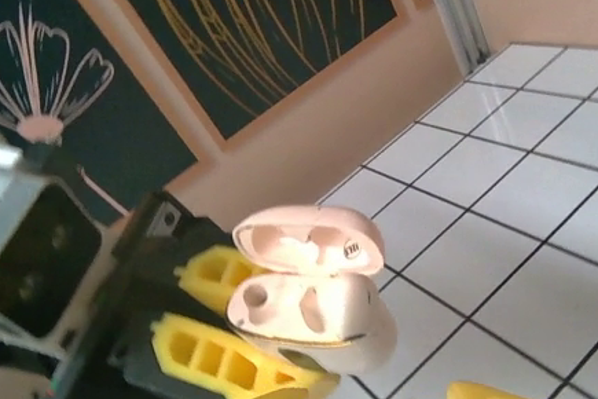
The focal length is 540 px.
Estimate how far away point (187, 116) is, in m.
0.665
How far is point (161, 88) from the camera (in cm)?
64.1
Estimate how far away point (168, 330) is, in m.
0.186
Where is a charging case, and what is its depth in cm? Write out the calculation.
Location: (316, 311)
Endpoints: (312, 207), (312, 366)
Apparent span = 366 - 207 = 159 px
Physical span ≈ 4.9 cm
Depth = focal length · physical span / apparent span = 540 · 4.9 / 159 = 16.6 cm
